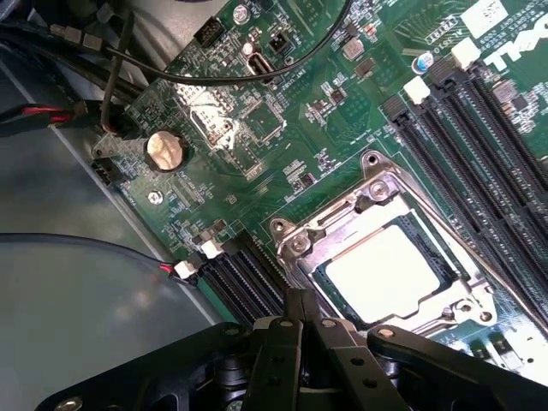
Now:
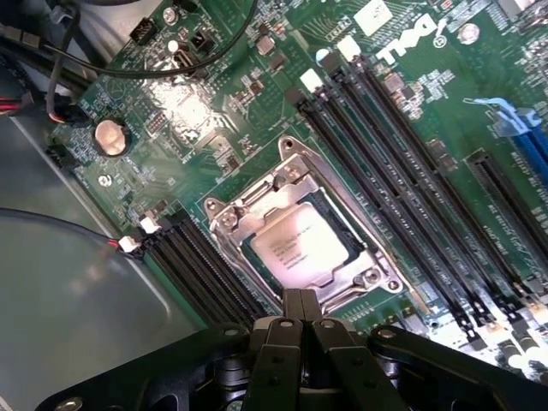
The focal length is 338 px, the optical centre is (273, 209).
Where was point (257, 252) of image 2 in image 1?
[332, 279]
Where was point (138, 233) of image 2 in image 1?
[197, 258]
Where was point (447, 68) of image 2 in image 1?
out of view
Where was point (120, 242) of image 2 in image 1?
[175, 268]
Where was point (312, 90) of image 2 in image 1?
[418, 101]
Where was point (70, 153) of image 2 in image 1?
[117, 167]
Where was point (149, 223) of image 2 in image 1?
[211, 248]
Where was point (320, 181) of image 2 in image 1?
[411, 203]
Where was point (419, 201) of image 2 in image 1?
[523, 225]
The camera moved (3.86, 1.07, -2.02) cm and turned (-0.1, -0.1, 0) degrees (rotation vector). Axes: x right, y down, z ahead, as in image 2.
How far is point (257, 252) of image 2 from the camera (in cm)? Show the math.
Match in image 1: (332, 279)
Lens distortion: small
Without the rotation = (332, 279) rotated by (0.1, 0.1, 0) degrees = (333, 278)
Disparity in x = 333 − 257 = 76 px
Pixels from centre = 333 − 273 = 60 px
Depth = (focal length × move right − pixels from centre × move ahead) ÷ disparity = (338 × 3.86 − 60 × (-2.02)) ÷ 76 = (1304.68 − (-121.2)) ÷ 76 = 1425.88 ÷ 76 = 18.8 cm
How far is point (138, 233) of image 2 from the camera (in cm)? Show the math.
Match in image 1: (197, 258)
Lens distortion: small
Without the rotation = (197, 258) rotated by (0.1, 0.1, 0) degrees = (198, 257)
Disparity in x = 198 − 138 = 60 px
Pixels from centre = 198 − 273 = -75 px
Depth = (focal length × move right − pixels from centre × move ahead) ÷ disparity = (338 × 3.86 − (-75) × (-2.02)) ÷ 60 = (1304.68 − 151.5) ÷ 60 = 1153.18 ÷ 60 = 19.2 cm
